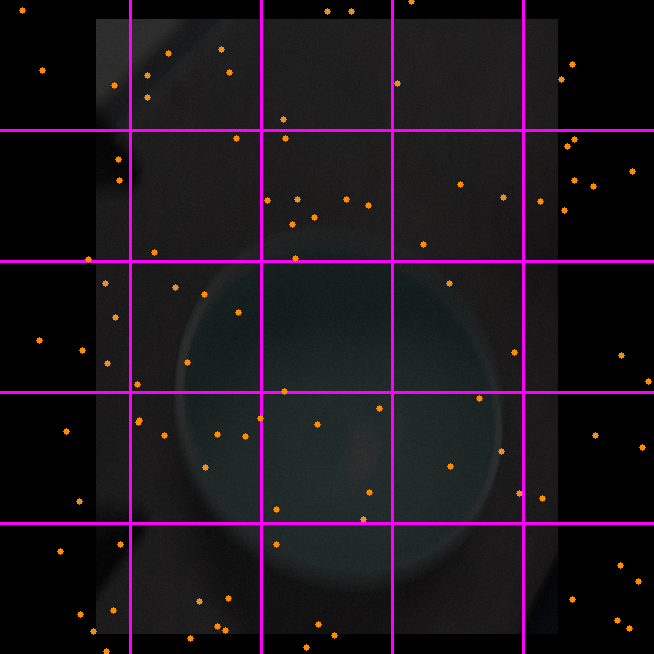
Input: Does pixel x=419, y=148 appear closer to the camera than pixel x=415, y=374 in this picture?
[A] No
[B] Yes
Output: [A]
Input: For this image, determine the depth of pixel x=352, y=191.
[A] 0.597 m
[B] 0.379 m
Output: [B]
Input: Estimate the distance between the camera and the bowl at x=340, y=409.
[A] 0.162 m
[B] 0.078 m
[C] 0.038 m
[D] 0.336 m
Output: [D]
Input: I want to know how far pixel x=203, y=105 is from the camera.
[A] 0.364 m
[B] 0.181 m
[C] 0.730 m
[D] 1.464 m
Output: [A]
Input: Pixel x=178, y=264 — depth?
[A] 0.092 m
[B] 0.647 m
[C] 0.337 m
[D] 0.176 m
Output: [C]
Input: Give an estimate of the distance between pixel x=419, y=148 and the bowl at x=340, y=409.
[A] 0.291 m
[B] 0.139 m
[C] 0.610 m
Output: [B]
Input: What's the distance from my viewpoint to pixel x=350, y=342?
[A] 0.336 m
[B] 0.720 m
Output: [A]
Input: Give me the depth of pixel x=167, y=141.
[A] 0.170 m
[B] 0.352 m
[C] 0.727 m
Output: [B]
